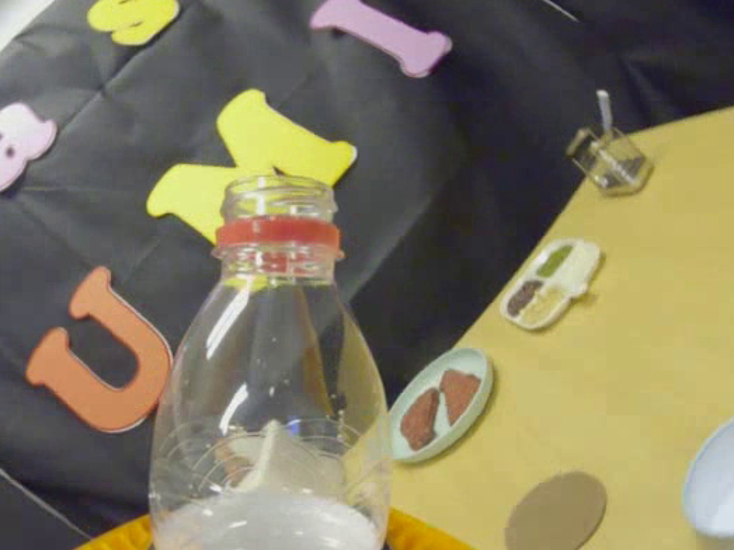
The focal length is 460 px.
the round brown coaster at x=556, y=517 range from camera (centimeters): 30.7
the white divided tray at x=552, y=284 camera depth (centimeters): 63.6
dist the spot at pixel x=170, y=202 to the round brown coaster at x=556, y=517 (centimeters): 84.1
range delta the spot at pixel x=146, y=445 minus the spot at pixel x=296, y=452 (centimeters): 70.0
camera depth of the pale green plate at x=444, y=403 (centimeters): 58.6
